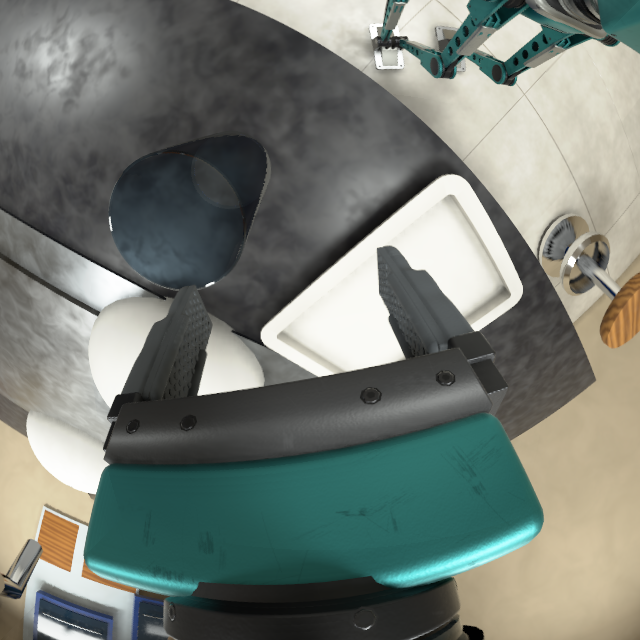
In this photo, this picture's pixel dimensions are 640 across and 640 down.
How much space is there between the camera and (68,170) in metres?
0.259

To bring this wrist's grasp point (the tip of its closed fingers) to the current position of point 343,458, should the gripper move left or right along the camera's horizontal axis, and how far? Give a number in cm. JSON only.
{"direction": "right", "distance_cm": 2.1}

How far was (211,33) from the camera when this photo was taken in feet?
0.611

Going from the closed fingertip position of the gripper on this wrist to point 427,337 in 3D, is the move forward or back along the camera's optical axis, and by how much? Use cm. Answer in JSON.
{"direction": "back", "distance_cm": 6.4}

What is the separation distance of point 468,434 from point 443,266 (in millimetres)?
381

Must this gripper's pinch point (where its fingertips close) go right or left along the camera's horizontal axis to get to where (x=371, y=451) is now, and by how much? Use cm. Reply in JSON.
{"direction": "right", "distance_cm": 2.6}

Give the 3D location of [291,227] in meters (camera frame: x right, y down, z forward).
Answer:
(-0.035, -0.115, 0.351)

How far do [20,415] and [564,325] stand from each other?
1.955m

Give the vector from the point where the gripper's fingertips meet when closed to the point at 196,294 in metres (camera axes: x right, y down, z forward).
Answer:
(-0.047, 0.004, -0.010)

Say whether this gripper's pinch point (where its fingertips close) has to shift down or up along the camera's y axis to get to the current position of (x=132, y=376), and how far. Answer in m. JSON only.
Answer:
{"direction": "down", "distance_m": 0.038}

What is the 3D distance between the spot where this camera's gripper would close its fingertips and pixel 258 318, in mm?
306

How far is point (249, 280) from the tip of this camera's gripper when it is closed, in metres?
0.265

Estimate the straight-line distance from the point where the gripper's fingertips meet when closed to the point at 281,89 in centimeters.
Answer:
24.3

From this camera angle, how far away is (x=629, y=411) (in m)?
1.133

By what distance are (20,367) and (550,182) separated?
2.338m

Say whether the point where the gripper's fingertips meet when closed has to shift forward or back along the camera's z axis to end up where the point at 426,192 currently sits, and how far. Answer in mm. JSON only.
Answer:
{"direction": "forward", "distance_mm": 141}

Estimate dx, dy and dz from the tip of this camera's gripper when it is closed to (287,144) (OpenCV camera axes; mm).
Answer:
(-19, -177, 131)

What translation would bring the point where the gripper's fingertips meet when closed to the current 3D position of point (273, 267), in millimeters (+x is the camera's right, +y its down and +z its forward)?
(-46, -54, 237)

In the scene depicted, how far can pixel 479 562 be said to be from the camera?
31 mm

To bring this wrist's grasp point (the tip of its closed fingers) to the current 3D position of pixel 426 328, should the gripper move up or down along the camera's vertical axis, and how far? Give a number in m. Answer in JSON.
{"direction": "down", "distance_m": 0.020}
